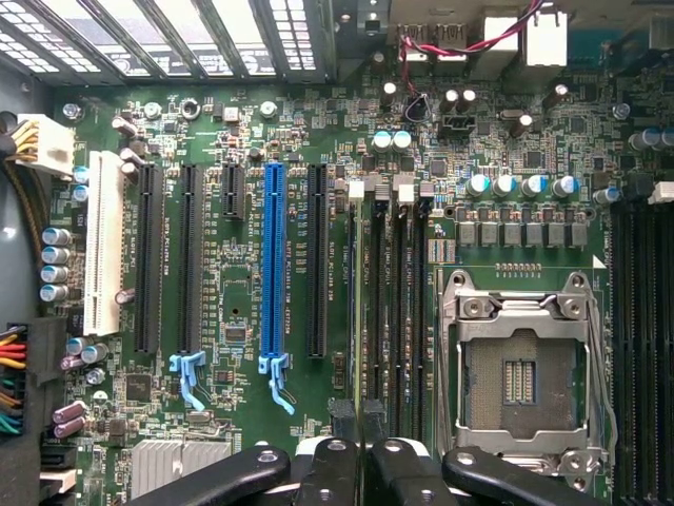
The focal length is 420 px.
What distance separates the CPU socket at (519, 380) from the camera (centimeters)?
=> Around 19.6 cm
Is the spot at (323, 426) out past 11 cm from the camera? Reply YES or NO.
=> YES
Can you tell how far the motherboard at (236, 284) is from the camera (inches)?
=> Around 8.1 in
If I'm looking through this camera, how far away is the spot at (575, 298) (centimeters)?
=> Around 19.4 cm
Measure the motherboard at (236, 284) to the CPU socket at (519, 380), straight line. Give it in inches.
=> Around 5.7 in
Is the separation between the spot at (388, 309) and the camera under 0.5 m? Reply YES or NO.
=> YES
